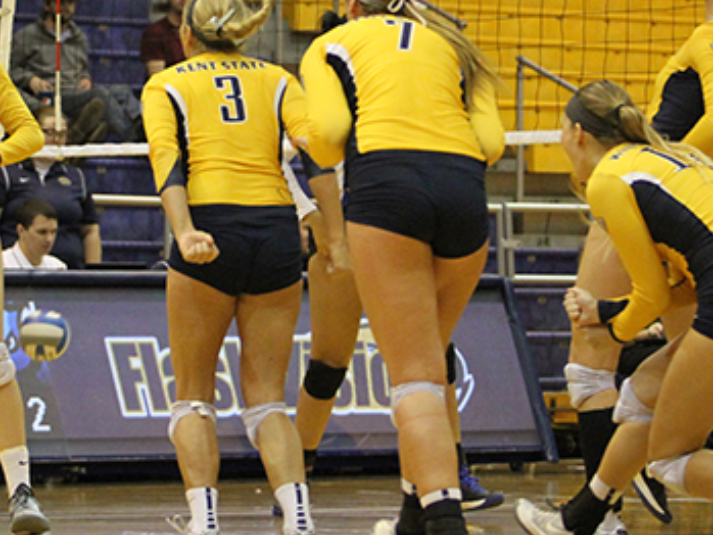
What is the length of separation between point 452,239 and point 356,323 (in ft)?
7.65

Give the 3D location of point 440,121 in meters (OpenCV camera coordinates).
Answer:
(0.22, -0.39, 8.40)

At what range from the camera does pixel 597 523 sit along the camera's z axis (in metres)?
8.93

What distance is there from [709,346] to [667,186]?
45 centimetres

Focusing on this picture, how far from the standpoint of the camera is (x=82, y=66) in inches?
887

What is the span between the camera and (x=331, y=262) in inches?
371

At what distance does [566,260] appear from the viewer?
71.5 ft

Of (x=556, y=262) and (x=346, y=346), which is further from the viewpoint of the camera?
(x=556, y=262)

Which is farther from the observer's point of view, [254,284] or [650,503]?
[650,503]

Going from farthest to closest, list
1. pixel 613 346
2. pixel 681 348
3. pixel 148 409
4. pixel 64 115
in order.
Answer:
1. pixel 64 115
2. pixel 148 409
3. pixel 613 346
4. pixel 681 348

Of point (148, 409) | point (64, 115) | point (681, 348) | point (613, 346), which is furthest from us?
point (64, 115)

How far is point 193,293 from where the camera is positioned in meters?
9.11

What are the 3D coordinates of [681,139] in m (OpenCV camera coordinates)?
(1.04, -0.41, 10.08)

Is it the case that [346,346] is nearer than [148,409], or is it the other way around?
[346,346]

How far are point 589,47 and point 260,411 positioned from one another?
59.0ft

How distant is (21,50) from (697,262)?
545 inches

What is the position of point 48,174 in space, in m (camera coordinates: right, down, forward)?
(-1.79, -0.54, 18.05)

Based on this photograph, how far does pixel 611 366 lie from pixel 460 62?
1869 mm

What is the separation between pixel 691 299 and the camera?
30.4ft

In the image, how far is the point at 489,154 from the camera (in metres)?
8.62

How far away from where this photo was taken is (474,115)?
864 cm

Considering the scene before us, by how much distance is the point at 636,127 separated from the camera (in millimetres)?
8819

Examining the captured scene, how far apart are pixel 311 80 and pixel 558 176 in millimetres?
16618
